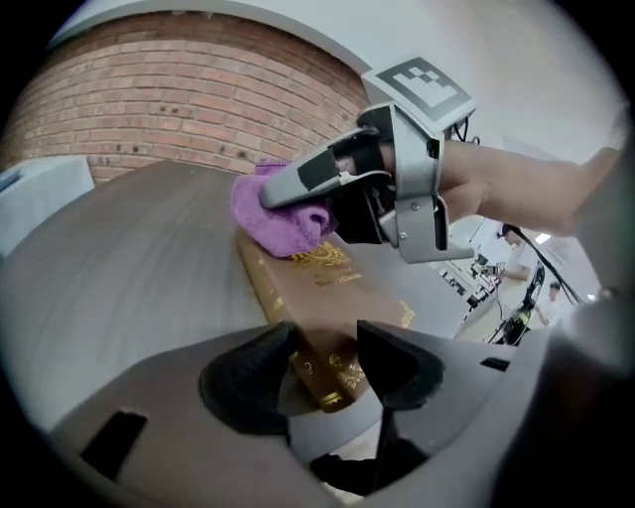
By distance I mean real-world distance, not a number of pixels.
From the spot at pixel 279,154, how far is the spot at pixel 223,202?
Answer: 44.6 cm.
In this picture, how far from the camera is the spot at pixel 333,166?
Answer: 10.9 cm.
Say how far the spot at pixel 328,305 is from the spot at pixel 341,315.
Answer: 1.4 cm.
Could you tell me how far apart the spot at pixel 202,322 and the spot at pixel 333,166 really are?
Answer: 17.1 cm.
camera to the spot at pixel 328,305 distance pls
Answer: 12.6 cm.
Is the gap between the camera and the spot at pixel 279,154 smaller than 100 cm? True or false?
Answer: True.
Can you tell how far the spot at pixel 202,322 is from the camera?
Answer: 10.2 cm.
